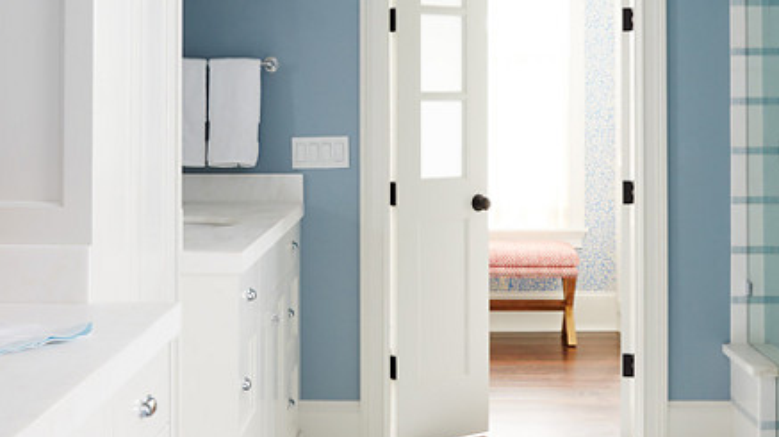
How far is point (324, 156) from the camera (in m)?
3.781
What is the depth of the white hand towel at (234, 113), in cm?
367.4
